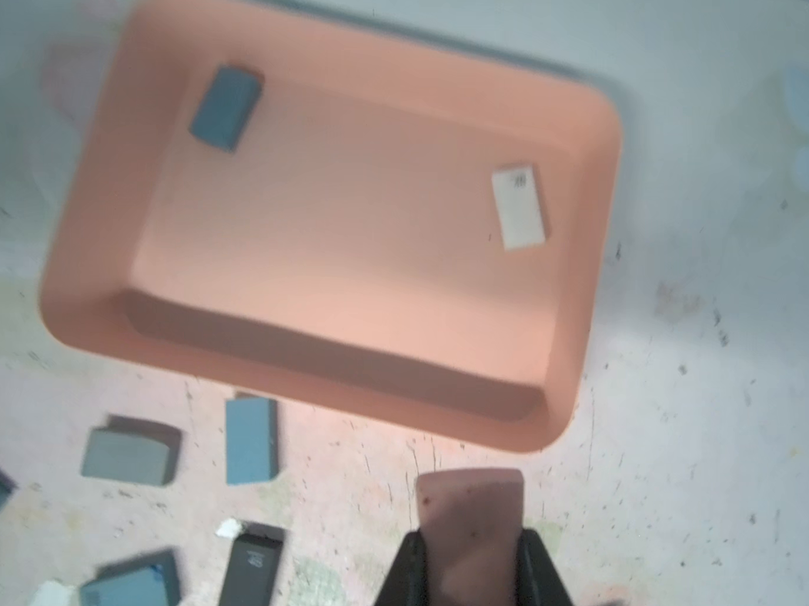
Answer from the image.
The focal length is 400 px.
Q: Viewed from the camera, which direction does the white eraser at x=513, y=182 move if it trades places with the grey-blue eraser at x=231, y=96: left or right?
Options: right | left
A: left
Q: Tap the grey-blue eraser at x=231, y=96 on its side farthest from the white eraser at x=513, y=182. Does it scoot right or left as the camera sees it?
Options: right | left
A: right
